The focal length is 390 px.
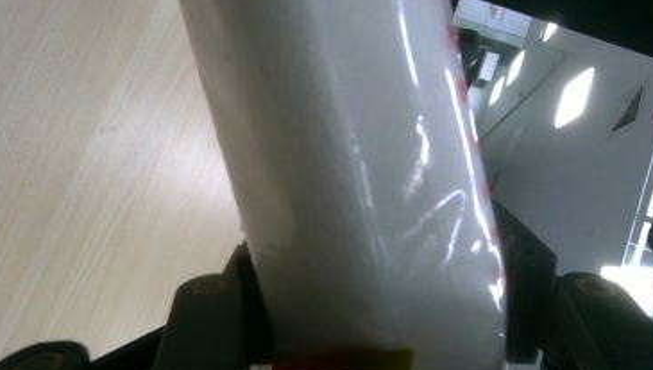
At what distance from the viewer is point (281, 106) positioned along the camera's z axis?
62 millimetres

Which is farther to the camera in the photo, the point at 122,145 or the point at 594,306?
the point at 122,145

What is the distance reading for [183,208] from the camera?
36.7 cm

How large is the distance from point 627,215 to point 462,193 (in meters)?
3.315

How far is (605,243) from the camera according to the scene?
106.95 inches

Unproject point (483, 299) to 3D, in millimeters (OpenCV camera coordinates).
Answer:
(29, 21, 69)

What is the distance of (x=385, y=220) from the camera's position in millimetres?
65

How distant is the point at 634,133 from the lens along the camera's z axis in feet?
8.785

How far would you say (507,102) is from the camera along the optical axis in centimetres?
361.9

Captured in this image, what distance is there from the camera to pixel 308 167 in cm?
6.3

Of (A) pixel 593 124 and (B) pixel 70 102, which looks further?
(A) pixel 593 124

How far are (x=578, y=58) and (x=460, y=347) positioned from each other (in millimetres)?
3827

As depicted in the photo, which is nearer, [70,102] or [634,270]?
[70,102]

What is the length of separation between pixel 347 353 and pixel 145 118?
24.9 cm

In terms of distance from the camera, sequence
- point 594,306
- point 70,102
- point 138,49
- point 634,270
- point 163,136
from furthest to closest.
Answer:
point 634,270 → point 163,136 → point 138,49 → point 70,102 → point 594,306

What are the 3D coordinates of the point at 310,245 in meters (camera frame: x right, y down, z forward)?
(-0.003, 0.010, 0.066)

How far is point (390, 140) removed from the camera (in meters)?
0.064

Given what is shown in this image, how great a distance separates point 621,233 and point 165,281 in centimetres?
319.2

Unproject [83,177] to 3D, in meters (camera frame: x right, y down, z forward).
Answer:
(-0.142, -0.004, 0.232)

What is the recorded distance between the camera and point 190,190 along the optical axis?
36.7 cm

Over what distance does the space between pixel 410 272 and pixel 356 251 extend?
1.1cm

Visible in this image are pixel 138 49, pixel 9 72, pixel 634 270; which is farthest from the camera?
pixel 634 270
